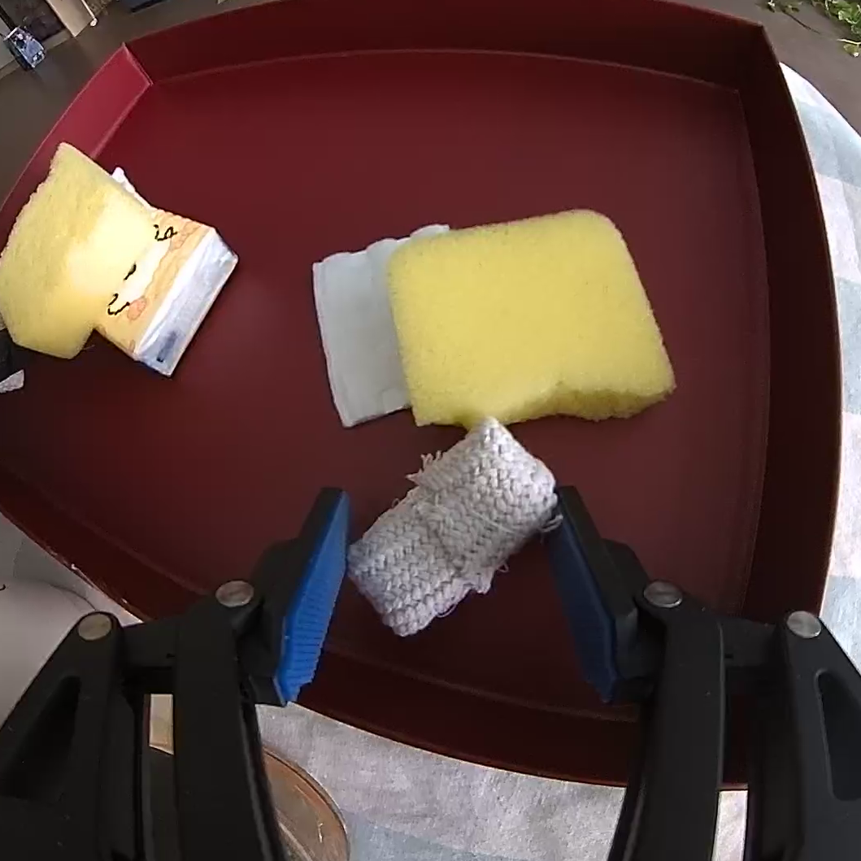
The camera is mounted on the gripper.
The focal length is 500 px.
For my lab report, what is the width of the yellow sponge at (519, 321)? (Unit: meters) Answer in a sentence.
Width-wise, the yellow sponge at (519, 321) comes in at 0.064 m.
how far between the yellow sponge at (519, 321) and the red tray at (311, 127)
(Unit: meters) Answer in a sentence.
Measured point to point, the yellow sponge at (519, 321) and the red tray at (311, 127) are 0.144 m apart.
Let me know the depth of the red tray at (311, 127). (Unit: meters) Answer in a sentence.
The camera sees the red tray at (311, 127) at a depth of 0.195 m.
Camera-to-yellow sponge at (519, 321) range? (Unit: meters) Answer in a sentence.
In camera coordinates, the yellow sponge at (519, 321) has a depth of 0.121 m.
